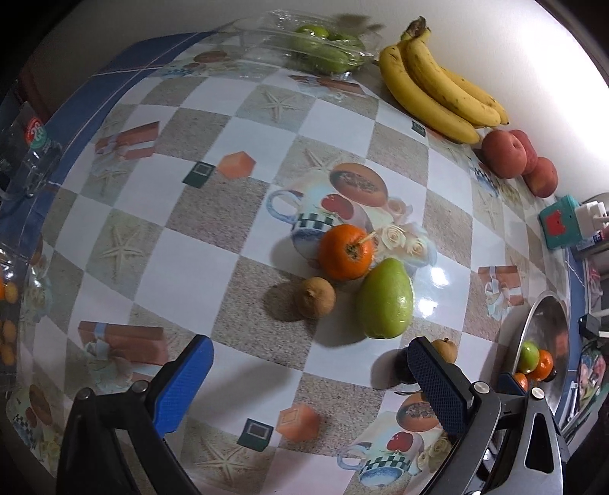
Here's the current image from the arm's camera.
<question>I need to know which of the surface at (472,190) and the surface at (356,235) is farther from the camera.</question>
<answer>surface at (472,190)</answer>
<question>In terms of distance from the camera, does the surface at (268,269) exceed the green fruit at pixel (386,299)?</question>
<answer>yep</answer>
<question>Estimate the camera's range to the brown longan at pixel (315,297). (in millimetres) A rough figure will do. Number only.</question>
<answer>140</answer>
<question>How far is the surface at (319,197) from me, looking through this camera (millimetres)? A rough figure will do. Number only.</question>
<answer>180</answer>
